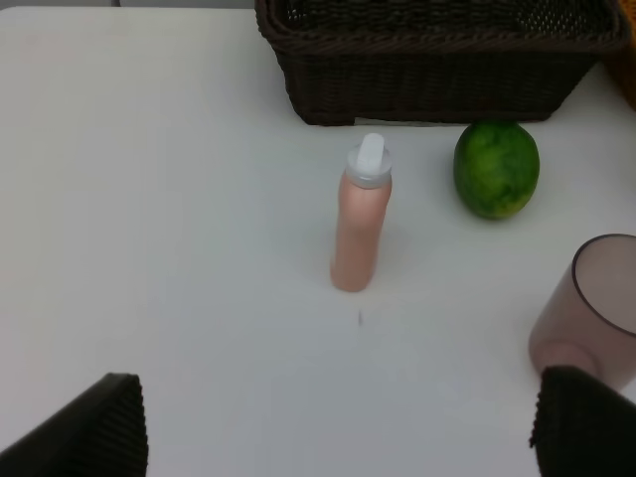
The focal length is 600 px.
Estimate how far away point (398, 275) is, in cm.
44.5
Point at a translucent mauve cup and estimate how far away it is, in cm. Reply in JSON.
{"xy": [583, 330], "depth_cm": 33.2}
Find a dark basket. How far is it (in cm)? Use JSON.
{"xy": [388, 60], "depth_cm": 46.9}
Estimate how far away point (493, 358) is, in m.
0.41
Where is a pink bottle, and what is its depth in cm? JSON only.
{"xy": [365, 183], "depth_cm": 35.2}
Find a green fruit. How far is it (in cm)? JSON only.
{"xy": [495, 168], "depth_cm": 44.2}
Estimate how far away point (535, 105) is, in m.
0.53
